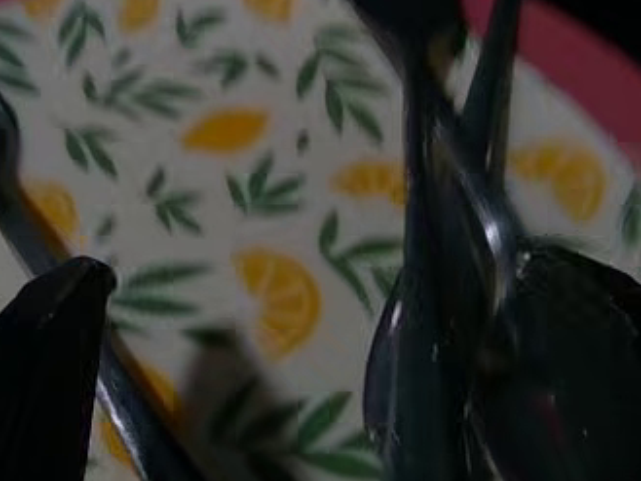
Ranking the spot at pixel (207, 248) and the spot at pixel (355, 43) by depth, the farther comes out as the spot at pixel (355, 43).
The distance from the camera to the spot at pixel (341, 252) is 15 centimeters.
The camera is separated from the spot at pixel (328, 117) by 17 centimeters.
Of the plate at (199, 176) and the spot at pixel (240, 409), the more distant from the viewpoint is the plate at (199, 176).
